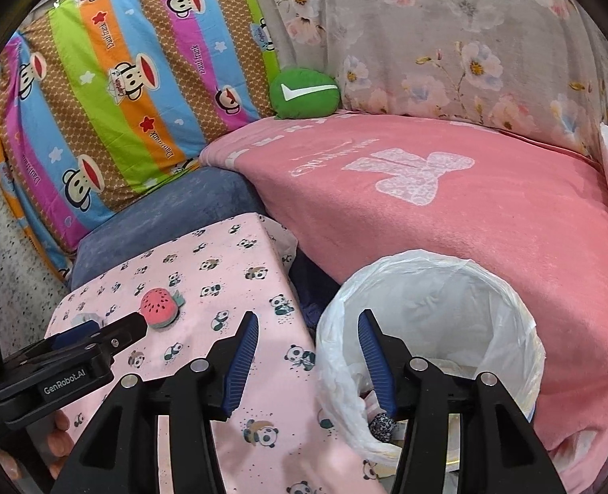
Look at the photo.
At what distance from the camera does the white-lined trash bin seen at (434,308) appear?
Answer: 32.7 centimeters.
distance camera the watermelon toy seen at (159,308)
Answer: 30.5 centimeters.
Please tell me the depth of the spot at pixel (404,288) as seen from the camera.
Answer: 31.7 centimeters.
